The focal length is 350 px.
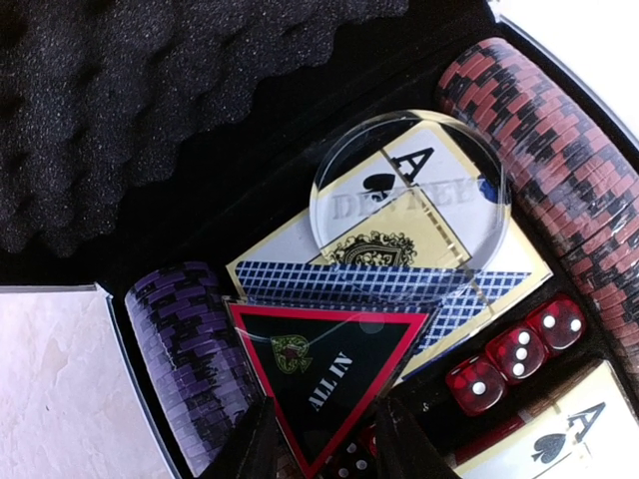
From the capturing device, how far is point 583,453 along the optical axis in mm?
72

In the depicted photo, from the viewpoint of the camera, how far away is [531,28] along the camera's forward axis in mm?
137

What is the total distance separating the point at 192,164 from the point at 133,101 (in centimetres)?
3.6

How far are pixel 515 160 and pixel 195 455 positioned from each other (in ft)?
0.44

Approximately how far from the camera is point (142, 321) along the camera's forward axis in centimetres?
10.9

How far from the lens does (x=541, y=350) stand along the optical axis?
8.9 centimetres

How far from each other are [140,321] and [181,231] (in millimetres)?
35

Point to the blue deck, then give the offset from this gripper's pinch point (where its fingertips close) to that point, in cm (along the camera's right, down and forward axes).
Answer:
(300, 279), offset (-0.8, -3.8, 1.6)

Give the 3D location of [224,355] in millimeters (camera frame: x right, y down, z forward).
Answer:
(-30, 37, 105)

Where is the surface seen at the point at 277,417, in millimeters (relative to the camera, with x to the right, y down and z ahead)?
(-13, 52, 94)

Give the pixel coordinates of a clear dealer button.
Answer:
[409, 196]

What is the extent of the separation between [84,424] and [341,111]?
0.22 m

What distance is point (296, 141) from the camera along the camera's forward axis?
11.1cm

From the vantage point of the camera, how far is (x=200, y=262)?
11.9 cm

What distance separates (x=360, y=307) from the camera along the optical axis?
97 millimetres

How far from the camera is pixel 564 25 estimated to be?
0.13 m

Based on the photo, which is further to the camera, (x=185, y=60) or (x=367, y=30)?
(x=367, y=30)

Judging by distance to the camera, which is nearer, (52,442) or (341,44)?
(341,44)

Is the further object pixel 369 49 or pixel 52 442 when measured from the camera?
pixel 52 442
